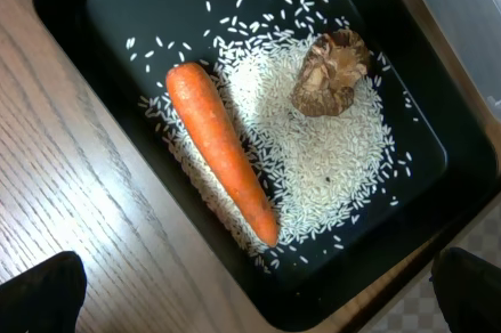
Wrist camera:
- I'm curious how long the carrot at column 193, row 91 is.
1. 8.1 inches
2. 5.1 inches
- 2.
